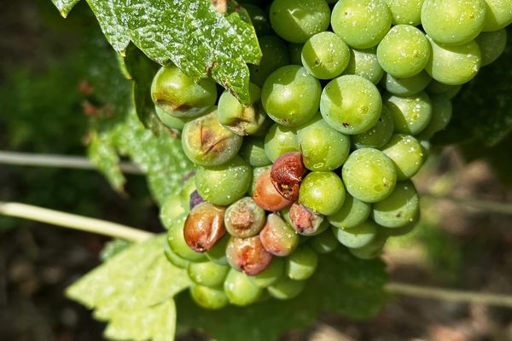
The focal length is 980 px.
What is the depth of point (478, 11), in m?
0.187
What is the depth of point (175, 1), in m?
0.194
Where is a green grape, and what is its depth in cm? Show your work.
Location: (182, 93)
Endpoints: (151, 84), (214, 102)
Span in the image = √((214 - 151)² + (102 - 84)²) = 66 px
True span ≈ 1.4 cm
Distance from the camera = focal length × true span / span in the image = 980 × 1.4 / 66 = 20.8 cm
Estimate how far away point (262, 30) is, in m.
0.202
